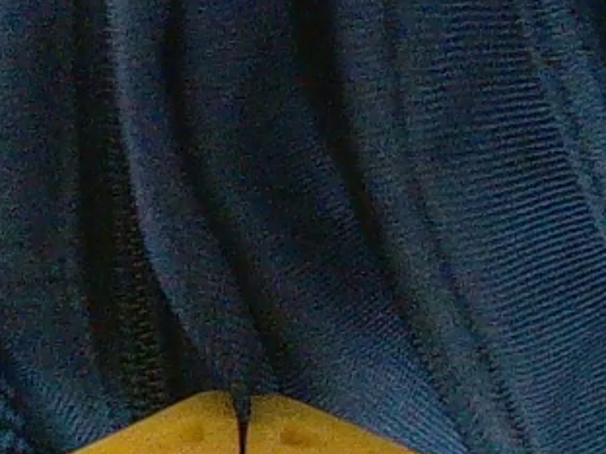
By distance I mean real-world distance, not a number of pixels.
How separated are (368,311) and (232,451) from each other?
0.052 meters

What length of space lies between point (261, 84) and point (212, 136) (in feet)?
0.039

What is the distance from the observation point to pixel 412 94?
124mm

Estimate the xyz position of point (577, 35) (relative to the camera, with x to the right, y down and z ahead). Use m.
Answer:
(0.047, -0.033, 0.131)

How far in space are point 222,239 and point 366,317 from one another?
1.06 inches

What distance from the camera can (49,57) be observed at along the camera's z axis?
0.370ft

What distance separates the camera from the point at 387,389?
0.126 m

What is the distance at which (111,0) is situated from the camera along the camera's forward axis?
0.112 metres

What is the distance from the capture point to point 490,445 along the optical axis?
0.432 feet

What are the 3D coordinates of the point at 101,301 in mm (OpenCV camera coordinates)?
(-31, 12, 117)

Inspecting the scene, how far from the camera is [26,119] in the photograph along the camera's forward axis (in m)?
0.113

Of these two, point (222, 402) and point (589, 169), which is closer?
point (222, 402)

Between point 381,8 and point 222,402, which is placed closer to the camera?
point 222,402

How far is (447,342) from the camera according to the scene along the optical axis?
0.419ft

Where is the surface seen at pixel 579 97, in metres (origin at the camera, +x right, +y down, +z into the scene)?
(0.046, -0.022, 0.131)

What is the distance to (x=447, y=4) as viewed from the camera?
125 millimetres

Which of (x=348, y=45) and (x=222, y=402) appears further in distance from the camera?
(x=348, y=45)

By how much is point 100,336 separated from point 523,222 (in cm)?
7.1

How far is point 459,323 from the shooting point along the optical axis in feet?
0.418

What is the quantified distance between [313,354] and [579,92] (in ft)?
0.206
